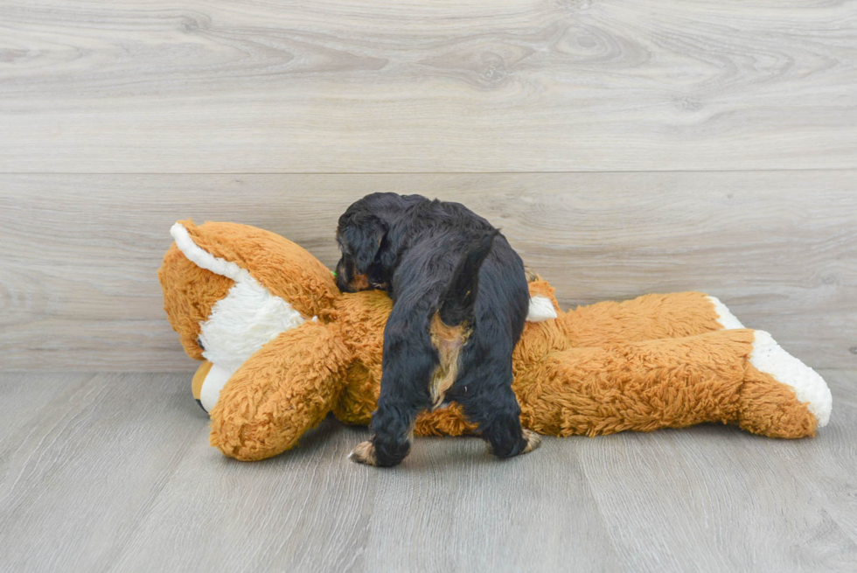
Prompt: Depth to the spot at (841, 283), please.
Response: About 1147 millimeters.

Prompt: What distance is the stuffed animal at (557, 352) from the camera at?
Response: About 1001 millimeters.

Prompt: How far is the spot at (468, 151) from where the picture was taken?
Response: About 1104 millimeters.

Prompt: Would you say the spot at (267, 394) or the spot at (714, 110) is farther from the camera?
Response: The spot at (714, 110).

